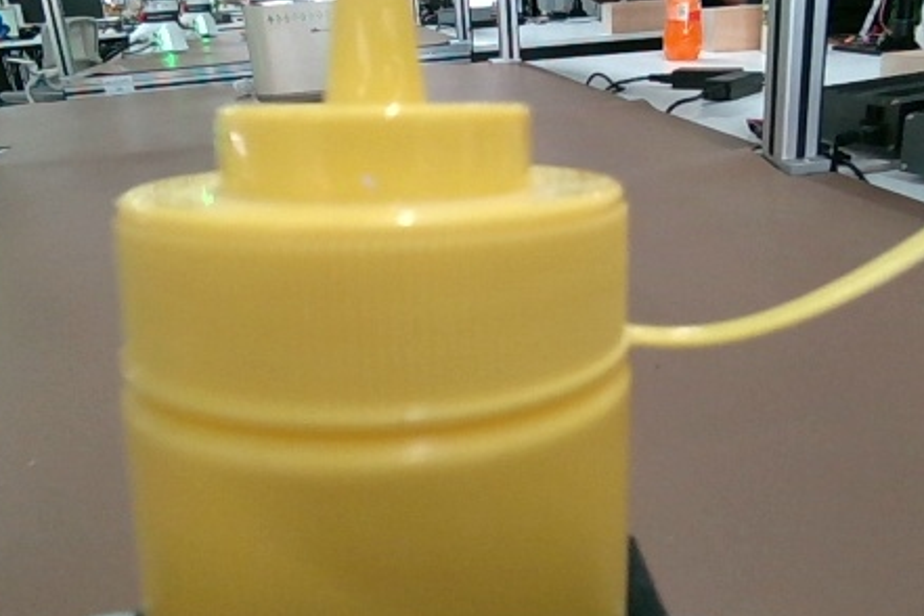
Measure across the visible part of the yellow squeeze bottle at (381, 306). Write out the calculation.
Actual size ≈ 5.8 cm
Edges: (125, 310), (626, 303)
Apparent size = √((626 − 125)² + (310 − 303)²) = 501 px
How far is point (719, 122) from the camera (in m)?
1.028
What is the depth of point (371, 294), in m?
0.081
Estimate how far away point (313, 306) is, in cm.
8.1
